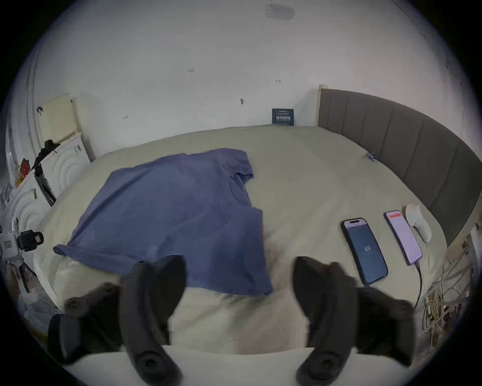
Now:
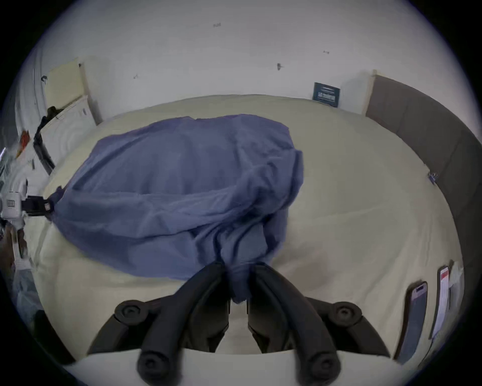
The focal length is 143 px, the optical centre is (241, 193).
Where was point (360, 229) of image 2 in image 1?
[288, 194]
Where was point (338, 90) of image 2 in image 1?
[292, 110]
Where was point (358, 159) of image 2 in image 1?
[294, 161]
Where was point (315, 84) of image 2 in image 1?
[273, 110]
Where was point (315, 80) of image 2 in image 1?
[272, 106]
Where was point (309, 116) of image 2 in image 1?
[265, 140]
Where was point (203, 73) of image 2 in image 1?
[183, 114]
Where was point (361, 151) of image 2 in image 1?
[298, 156]
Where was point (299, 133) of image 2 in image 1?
[255, 154]
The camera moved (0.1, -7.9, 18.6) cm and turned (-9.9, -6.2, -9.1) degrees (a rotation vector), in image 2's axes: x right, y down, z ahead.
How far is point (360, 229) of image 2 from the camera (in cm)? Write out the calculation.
Same point in image 1: (288, 194)
Lens distortion: too large to triangulate
Depth by eye ≈ 13.7 cm
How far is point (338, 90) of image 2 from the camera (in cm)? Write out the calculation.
Same point in image 1: (292, 110)
Lens distortion: too large to triangulate
Depth by eye ≈ 58.3 cm
